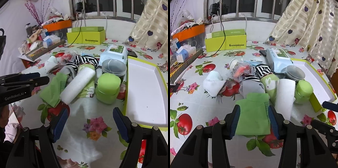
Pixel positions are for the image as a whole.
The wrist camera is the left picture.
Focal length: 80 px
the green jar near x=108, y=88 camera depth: 15.1 cm.
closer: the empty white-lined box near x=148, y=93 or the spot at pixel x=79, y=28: The empty white-lined box near x=148, y=93.
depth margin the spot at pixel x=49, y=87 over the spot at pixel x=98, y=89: 7.0 cm.
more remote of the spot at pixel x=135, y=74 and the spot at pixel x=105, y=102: The spot at pixel x=135, y=74.
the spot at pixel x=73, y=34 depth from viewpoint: 50.9 cm.
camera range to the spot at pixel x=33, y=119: 17.7 cm.
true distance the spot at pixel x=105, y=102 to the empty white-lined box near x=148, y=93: 15.1 cm.
